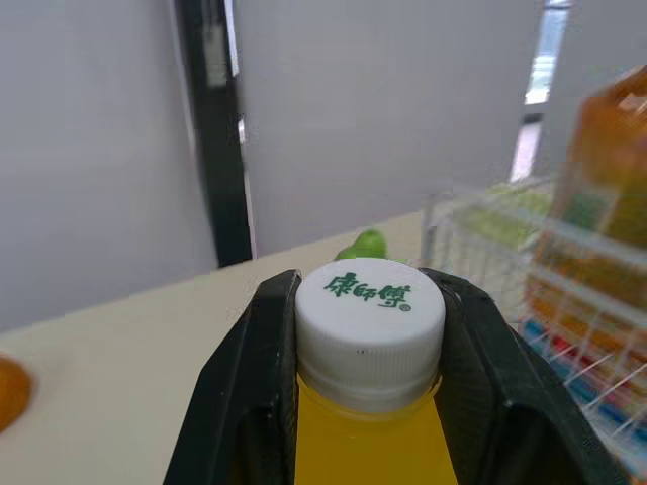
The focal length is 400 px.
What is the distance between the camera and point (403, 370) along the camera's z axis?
72 mm

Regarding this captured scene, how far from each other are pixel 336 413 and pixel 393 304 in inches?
0.96

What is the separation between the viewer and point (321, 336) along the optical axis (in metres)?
0.073

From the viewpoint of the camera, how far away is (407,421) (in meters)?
0.081

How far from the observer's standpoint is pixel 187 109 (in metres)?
0.569

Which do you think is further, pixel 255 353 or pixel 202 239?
pixel 202 239

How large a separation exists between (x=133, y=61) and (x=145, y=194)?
0.184 m

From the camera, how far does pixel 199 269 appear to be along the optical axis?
689mm

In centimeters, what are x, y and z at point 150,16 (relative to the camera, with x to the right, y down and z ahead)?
(-22.6, -29.3, 51.1)

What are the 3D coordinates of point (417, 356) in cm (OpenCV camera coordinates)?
(1.7, 2.0, 7.2)

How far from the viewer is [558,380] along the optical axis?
60mm

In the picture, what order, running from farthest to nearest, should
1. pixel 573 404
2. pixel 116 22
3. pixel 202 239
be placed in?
1. pixel 202 239
2. pixel 116 22
3. pixel 573 404

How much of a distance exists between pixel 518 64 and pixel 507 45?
0.215 feet

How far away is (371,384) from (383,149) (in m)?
0.771

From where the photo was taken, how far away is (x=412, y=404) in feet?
0.250

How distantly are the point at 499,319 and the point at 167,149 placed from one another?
1.972 ft

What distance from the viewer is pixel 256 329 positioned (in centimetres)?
7.2

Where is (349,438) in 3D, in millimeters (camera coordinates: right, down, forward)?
(5, 40, 82)

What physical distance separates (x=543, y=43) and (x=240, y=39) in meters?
0.731

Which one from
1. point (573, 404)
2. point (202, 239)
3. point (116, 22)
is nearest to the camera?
point (573, 404)

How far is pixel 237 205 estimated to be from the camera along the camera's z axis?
2.117 ft

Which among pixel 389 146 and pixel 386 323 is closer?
pixel 386 323

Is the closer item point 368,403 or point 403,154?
point 368,403
